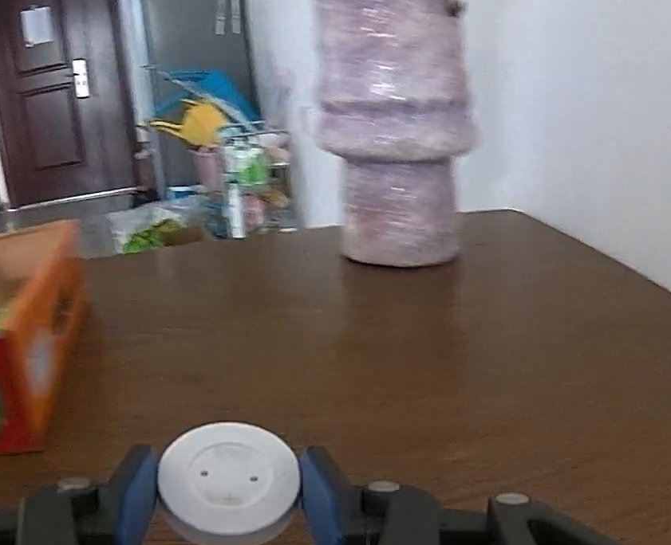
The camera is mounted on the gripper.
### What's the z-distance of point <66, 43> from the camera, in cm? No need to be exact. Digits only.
409

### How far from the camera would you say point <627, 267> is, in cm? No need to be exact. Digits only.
49

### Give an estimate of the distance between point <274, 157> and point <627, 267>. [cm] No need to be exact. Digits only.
160

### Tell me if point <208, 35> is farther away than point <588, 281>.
yes

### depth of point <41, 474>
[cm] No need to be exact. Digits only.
26

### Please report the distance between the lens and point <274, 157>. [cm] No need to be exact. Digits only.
198

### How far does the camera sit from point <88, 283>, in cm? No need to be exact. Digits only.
51

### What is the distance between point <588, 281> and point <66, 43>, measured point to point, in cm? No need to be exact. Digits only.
465

